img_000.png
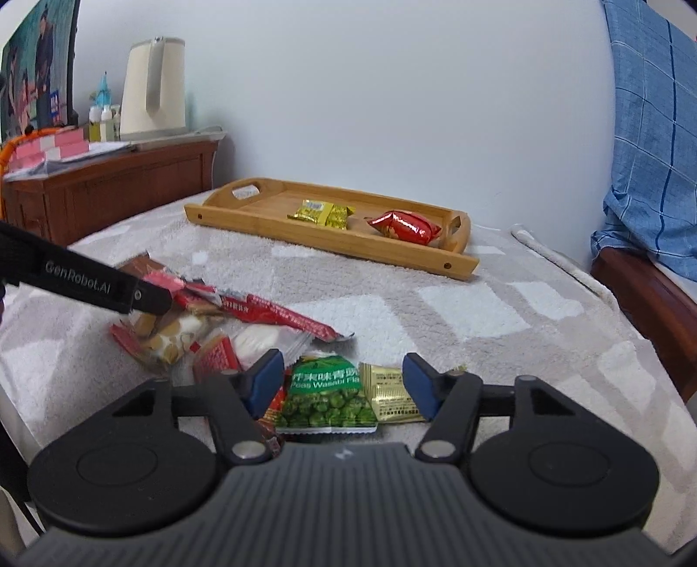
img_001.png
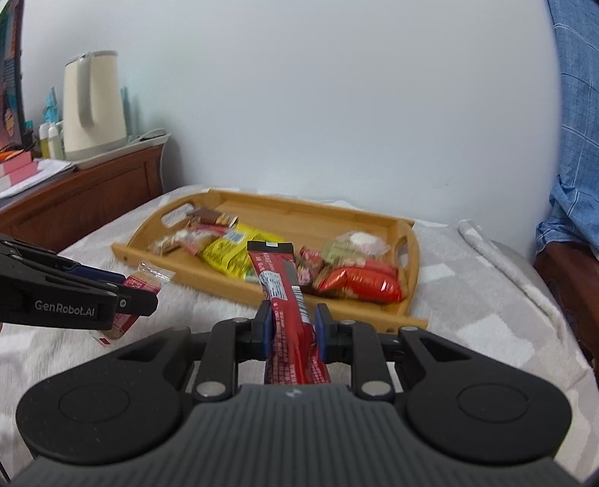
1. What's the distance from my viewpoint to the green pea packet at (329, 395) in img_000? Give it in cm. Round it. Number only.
16
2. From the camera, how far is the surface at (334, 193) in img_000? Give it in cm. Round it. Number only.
59
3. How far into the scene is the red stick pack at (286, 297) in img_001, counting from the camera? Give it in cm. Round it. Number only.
15
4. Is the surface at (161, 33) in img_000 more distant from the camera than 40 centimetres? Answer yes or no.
Yes.
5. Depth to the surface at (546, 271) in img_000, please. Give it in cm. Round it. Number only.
42
